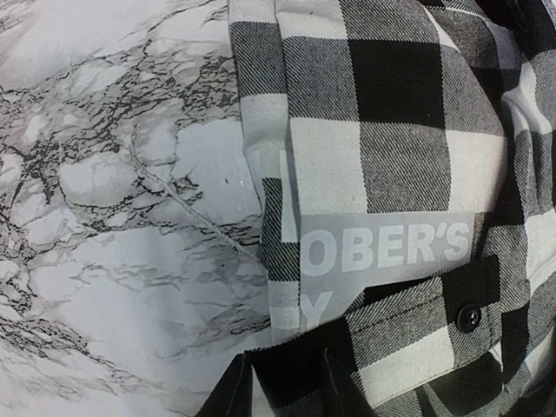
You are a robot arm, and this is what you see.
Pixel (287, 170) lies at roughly 10 centimetres from the camera.
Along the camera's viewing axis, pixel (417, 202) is 10 centimetres out.
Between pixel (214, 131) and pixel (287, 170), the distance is 4 centimetres.
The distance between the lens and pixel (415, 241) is 10 centimetres.
